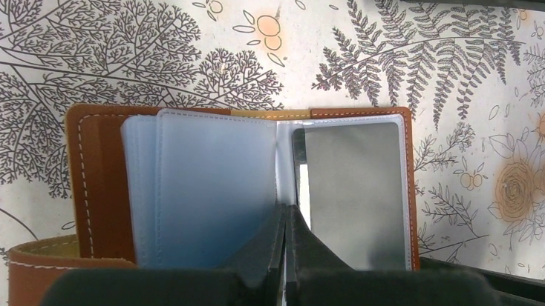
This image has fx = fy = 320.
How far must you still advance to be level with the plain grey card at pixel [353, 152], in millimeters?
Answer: 23 millimeters
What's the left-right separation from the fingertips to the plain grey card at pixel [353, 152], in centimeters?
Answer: 3.2 centimeters to the right
